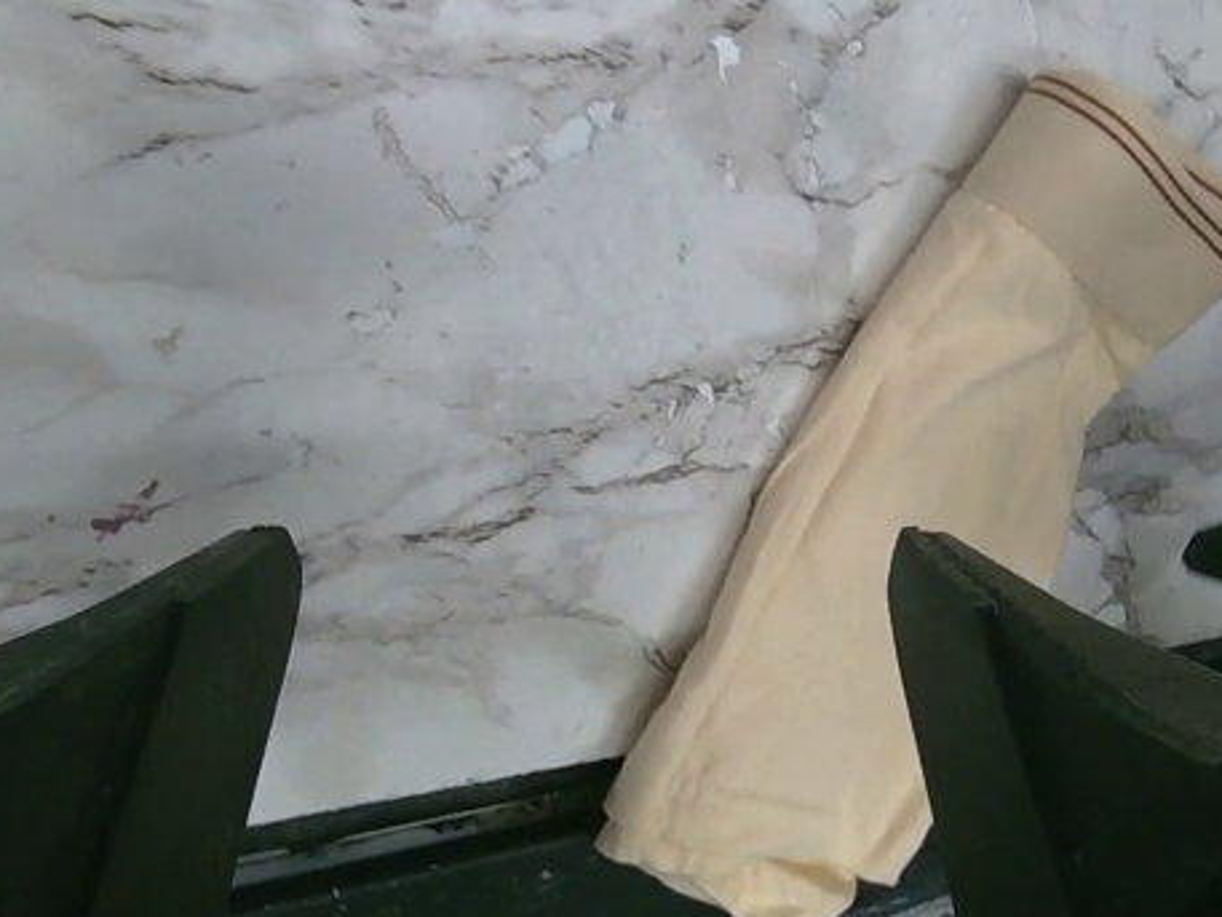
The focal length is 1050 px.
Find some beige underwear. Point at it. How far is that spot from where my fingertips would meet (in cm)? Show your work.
Where the fingertips would meet: pixel (589, 552), depth ≈ 14.9 cm
Beige underwear: pixel (768, 792), depth ≈ 27.2 cm
Ahead = object depth - fingertip depth = 27.2 - 14.9 = 12.3 cm
Right of the fingertips ≈ 4.1 cm
Down from the fingertips ≈ 7.8 cm
Distance = √(ahead² + right² + down²) = √(12.3² + 4.1² + 7.8²) = 15.1 cm
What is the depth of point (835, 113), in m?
0.24
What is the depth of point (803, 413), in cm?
26.9
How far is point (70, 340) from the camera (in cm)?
18.3
